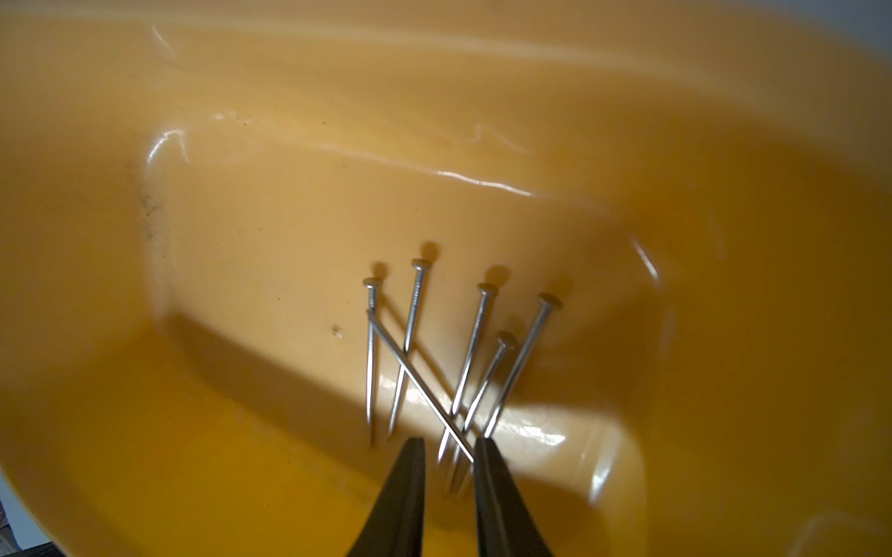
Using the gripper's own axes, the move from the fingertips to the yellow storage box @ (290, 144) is 6 cm left, 8 cm up and 6 cm forward.
